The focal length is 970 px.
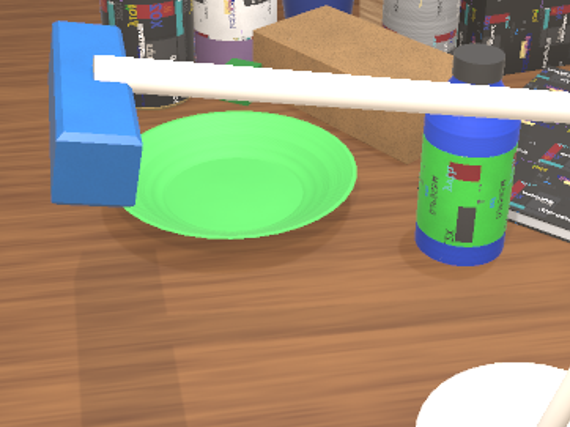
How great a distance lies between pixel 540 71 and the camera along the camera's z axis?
0.85 metres

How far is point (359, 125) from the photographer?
74.0 cm

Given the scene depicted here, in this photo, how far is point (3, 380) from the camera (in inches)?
20.82

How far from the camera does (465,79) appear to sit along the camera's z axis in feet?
1.84

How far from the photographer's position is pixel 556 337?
557 millimetres

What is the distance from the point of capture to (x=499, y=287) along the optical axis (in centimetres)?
59.6

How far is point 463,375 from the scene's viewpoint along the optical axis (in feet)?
1.66

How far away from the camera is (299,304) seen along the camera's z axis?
1.910 ft

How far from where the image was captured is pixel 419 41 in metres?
0.80
